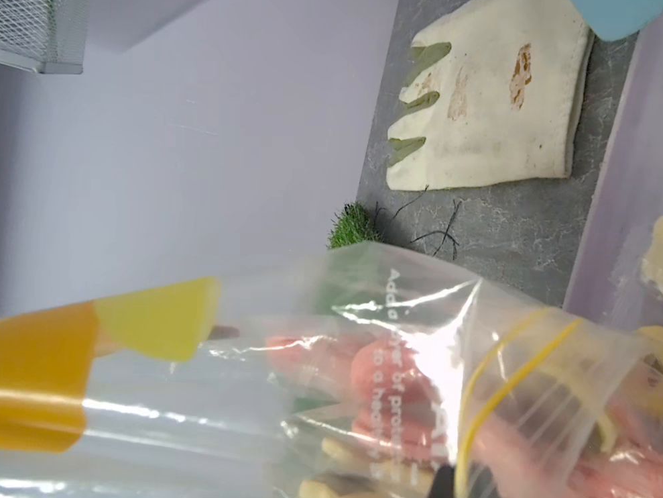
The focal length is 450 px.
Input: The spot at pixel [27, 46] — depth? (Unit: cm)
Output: Depth: 42.8 cm.
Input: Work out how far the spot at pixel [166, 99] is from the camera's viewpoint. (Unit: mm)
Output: About 579 mm from the camera.
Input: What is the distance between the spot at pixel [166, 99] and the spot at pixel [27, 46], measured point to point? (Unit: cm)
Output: I get 15.9 cm.
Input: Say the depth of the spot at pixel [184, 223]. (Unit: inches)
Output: Close to 24.2 in.
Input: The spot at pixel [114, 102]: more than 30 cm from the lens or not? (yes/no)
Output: Yes
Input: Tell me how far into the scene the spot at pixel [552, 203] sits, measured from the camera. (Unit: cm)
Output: The depth is 21.7 cm.
